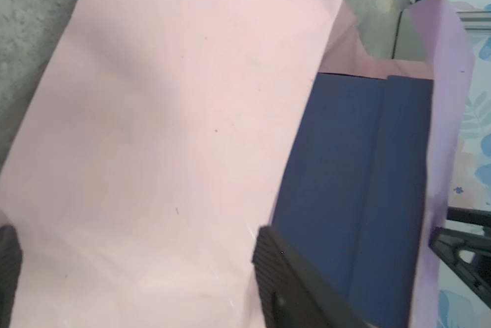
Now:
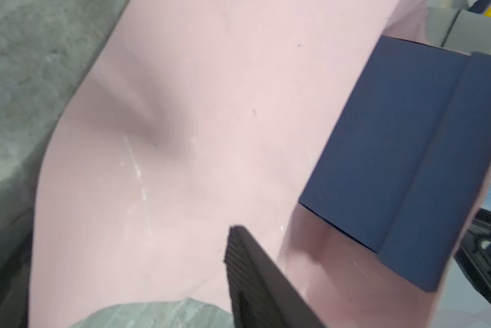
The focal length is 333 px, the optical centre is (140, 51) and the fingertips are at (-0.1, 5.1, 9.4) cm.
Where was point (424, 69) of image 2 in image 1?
[351, 101]
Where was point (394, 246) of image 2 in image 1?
[358, 293]
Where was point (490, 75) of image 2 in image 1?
[404, 95]
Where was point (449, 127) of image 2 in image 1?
[382, 156]
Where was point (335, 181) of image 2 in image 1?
[293, 230]
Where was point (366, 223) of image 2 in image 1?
[331, 269]
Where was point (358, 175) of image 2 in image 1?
[315, 220]
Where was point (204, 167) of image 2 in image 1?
[130, 282]
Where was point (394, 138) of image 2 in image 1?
[339, 177]
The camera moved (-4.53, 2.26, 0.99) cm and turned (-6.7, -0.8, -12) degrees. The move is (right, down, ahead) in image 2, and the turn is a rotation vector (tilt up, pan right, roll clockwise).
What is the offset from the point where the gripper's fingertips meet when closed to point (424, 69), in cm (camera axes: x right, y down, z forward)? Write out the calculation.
In image 1: (351, 101)
Lens distortion: small
Corrected for the turn = (351, 101) rotated by (6.7, 0.8, 12) degrees = (343, 105)
Parallax in x = 343 - 424 = -81 px
Pixels from centre = 343 - 140 = 203 px
Depth = (focal length * move right - pixels from centre * move ahead) / parallax = (333 * (-4.53) - 203 * 0.99) / (-81) = (-1508.49 - 200.97) / (-81) = -1709.46 / (-81) = 21.1 cm
Right of the camera = (x - centre x) * depth / focal length = (424 - 140) * 21.1 / 333 = 18.0 cm
Down from the camera = (y - centre y) * depth / focal length = (69 - 51) * 21.1 / 333 = 1.1 cm
From the fingertips = (right, down, depth) - fingertips = (18.0, 1.1, 21.1) - (-0.1, 5.1, 9.4) = (18.1, -4.0, 11.7) cm
Would closing now pinch that exact spot? no
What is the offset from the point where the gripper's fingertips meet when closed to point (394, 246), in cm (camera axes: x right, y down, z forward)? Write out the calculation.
In image 1: (358, 293)
Lens distortion: small
Corrected for the turn = (358, 293) rotated by (6.7, 0.8, 12) degrees = (300, 276)
Parallax in x = 300 - 394 = -94 px
Pixels from centre = 300 - 140 = 160 px
Depth = (focal length * move right - pixels from centre * move ahead) / parallax = (333 * (-4.53) - 160 * 0.99) / (-94) = (-1508.49 - 158.4) / (-94) = -1666.89 / (-94) = 17.7 cm
Right of the camera ~ 13.5 cm
Down from the camera ~ 9.6 cm
From the fingertips = (right, down, depth) - fingertips = (13.5, 9.6, 17.7) - (-0.1, 5.1, 9.4) = (13.6, 4.5, 8.3) cm
Would closing now pinch that exact spot? no
